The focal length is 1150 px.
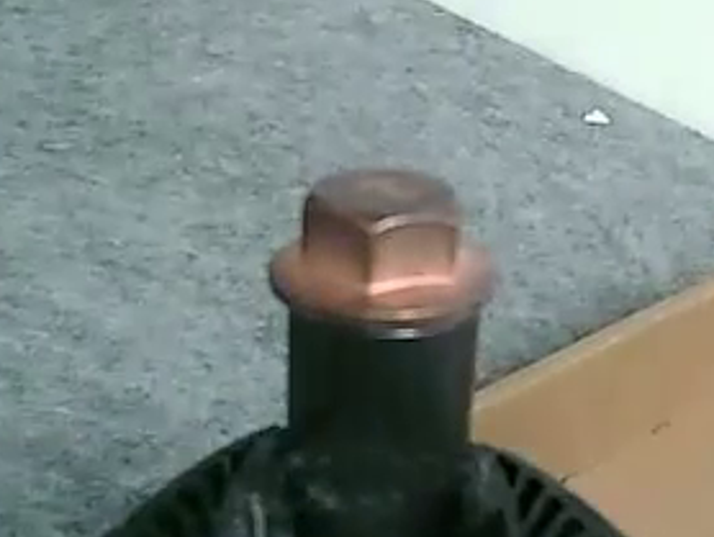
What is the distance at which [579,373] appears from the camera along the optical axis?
0.849ft

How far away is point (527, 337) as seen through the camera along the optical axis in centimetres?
34.0

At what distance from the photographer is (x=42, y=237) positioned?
33.1cm

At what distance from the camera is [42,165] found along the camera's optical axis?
35.8 centimetres

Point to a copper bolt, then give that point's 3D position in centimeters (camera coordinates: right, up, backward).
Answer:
(381, 240), at (0.2, 0.3, -10.2)

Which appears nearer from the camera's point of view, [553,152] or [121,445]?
[121,445]

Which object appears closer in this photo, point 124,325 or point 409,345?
point 409,345

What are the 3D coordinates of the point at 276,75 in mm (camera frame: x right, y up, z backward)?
(-30, 72, -433)

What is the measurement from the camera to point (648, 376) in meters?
0.289

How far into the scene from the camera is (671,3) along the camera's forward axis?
45.7cm

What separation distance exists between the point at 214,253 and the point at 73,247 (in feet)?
0.128

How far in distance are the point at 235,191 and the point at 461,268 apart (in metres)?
0.265

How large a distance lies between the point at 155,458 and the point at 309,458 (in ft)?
0.567

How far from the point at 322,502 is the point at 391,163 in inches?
11.70

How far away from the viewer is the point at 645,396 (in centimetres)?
29.4

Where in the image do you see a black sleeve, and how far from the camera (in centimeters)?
(376, 425), 10.7 centimeters

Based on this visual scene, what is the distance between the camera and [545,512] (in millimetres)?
112

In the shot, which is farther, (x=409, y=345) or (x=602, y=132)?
(x=602, y=132)

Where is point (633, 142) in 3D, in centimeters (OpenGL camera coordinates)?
(10.9, 5.0, -45.1)
